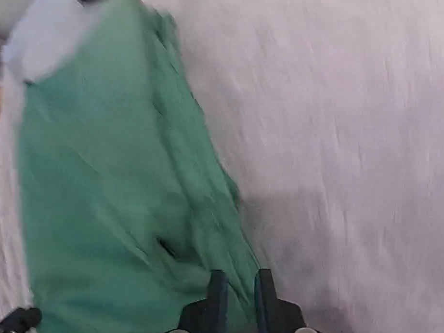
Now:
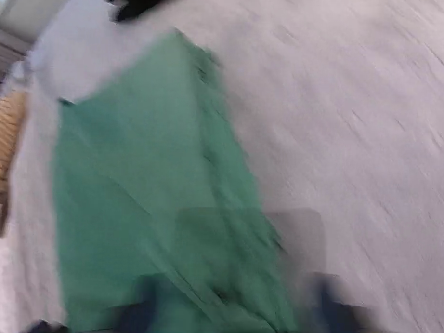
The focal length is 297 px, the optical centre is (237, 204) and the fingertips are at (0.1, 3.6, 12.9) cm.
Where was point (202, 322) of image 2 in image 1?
[158, 286]
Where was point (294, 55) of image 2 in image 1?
[253, 7]
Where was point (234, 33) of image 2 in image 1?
out of view
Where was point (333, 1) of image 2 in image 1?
out of view
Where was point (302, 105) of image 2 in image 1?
[259, 52]
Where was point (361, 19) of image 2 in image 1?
out of view
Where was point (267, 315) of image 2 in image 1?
[225, 271]
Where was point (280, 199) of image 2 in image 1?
[236, 146]
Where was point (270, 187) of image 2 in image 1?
[227, 135]
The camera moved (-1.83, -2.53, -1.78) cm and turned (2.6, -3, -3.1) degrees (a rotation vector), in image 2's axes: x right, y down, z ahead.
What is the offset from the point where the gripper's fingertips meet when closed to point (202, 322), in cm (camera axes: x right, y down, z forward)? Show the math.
Match in image 1: (158, 286)
Lens distortion: too large to triangulate
Estimated depth ≈ 21.0 cm
Right of the camera ≈ -2.6 cm
Down from the camera ≈ 8.9 cm
Offset = (right, down, depth) - fingertips = (-2.6, 8.9, 21.0) - (0.1, 3.6, 12.9) = (-2.7, 5.3, 8.1) cm
If I closed now, would that point be between the fingertips? no
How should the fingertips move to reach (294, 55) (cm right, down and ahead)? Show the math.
Match in image 1: (253, 7)
Lens distortion: too large to triangulate
Estimated depth ≈ 23.2 cm
Right of the camera ≈ 5.0 cm
Down from the camera ≈ -13.0 cm
Offset = (right, down, depth) - fingertips = (5.0, -13.0, 23.2) - (0.1, 3.6, 12.9) = (4.9, -16.6, 10.3) cm
If I closed now, would that point be between the fingertips? no
